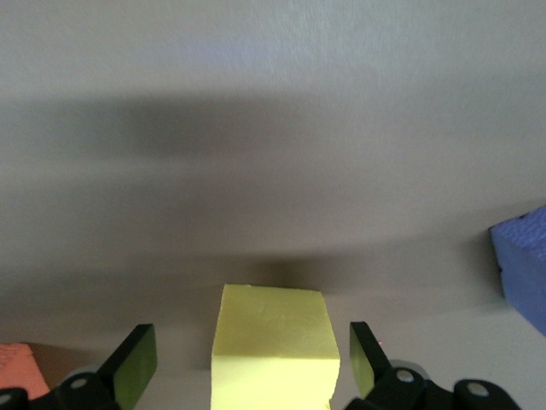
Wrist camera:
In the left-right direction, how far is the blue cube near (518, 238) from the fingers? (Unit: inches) right 5.8
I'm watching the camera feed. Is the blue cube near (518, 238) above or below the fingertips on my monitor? above
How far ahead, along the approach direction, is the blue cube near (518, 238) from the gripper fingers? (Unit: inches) 0.8
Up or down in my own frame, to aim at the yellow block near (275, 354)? down
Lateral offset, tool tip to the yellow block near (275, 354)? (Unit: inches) right 0.4
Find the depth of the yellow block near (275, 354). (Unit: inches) 6.2
